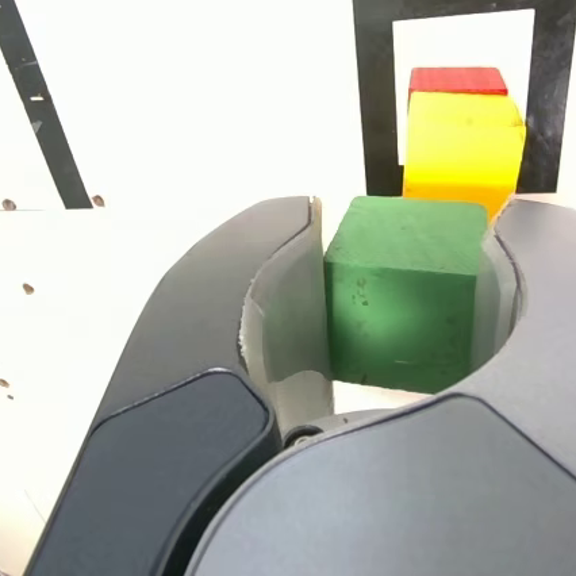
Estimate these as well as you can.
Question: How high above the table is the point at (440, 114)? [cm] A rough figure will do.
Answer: It's 7 cm up.

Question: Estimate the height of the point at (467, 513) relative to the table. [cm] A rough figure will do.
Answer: It's 23 cm up.

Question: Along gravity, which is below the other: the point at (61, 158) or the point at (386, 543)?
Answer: The point at (61, 158) is lower.

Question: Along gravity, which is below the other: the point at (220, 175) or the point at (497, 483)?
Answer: The point at (220, 175) is lower.

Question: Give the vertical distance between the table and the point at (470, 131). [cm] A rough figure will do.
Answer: It's 8 cm up.

